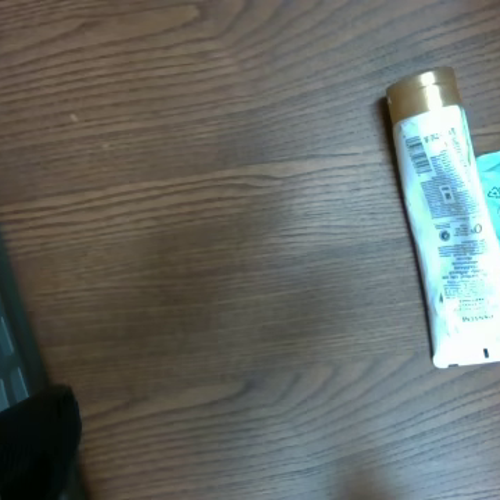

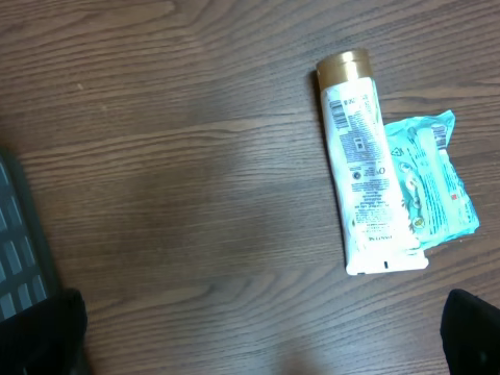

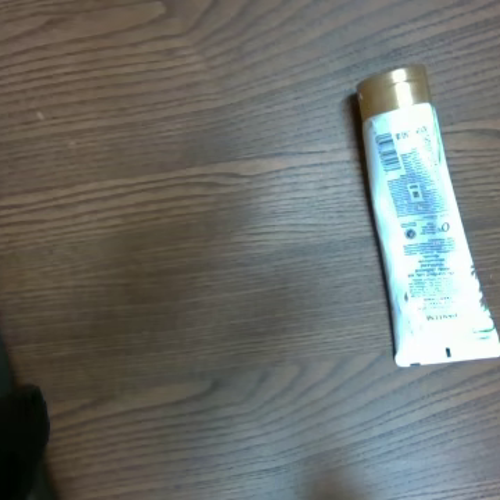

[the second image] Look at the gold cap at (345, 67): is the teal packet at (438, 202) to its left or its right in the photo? Right
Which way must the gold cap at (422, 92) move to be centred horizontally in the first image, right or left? Left
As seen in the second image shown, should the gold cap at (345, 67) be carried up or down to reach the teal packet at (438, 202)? Down
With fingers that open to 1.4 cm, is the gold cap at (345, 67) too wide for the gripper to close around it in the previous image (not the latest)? Yes
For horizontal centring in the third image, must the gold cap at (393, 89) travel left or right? Left
